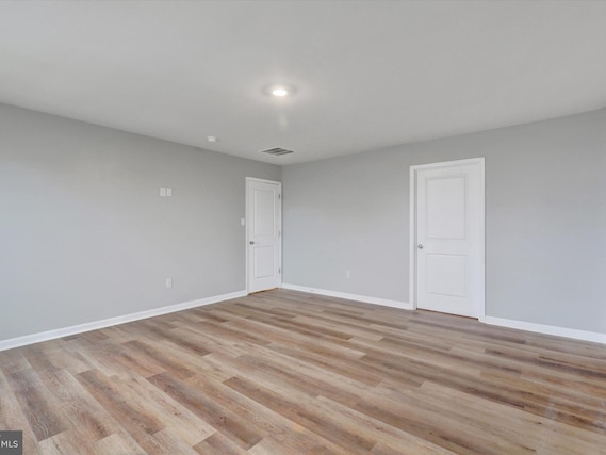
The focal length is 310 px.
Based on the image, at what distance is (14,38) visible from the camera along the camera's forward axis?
1893 mm

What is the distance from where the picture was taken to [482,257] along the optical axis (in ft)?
13.0

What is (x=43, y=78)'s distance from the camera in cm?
242

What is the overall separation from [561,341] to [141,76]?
4.70 m

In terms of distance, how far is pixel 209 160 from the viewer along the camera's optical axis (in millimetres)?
4819

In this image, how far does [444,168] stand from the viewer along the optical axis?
14.2 feet

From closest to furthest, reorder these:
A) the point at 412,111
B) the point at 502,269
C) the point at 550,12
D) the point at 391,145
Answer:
the point at 550,12 < the point at 412,111 < the point at 502,269 < the point at 391,145

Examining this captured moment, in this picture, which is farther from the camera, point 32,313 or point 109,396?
point 32,313

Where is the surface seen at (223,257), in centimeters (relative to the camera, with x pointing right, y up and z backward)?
(-131, -49, -503)

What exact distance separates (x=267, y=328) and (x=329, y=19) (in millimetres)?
3085

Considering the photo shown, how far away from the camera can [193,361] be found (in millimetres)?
2745

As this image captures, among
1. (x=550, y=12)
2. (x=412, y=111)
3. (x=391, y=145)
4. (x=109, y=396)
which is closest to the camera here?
(x=550, y=12)

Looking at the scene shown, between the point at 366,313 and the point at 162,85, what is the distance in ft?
11.8

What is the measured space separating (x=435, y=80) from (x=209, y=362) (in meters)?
3.04

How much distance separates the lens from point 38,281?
314 cm

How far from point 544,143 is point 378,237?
88.7 inches

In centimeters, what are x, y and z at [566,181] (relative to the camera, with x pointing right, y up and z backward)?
(281, 49, -346)

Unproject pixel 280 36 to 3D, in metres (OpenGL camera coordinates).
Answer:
(-0.14, 1.18, -1.93)

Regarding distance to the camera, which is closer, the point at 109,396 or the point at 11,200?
the point at 109,396

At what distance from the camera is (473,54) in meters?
2.18

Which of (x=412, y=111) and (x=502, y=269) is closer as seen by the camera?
(x=412, y=111)

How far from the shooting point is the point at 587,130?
3.35m

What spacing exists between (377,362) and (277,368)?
0.88 meters
